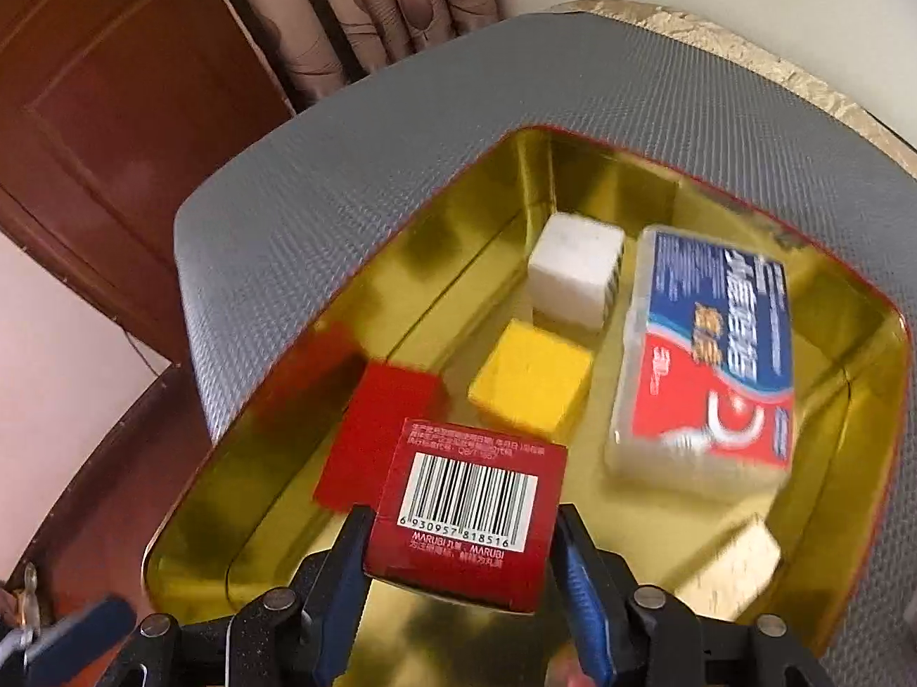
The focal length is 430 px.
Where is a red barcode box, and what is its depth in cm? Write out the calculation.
Location: (473, 511)
Edge pixels: (380, 494), (553, 532)
Span in pixels = √((553 - 380)² + (532 - 494)²) = 177 px
Real span ≈ 4.4 cm
Depth = focal length · real span / span in pixels = 430 · 4.4 / 177 = 10.7 cm
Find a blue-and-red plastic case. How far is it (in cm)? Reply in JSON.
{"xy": [712, 364], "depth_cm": 11.5}
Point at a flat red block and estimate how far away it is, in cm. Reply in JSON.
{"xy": [375, 441], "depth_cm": 15.2}
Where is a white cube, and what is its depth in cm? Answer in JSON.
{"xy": [575, 269], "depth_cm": 14.2}
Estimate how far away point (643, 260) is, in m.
0.137
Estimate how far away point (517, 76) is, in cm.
27.0
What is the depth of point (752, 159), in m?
0.188
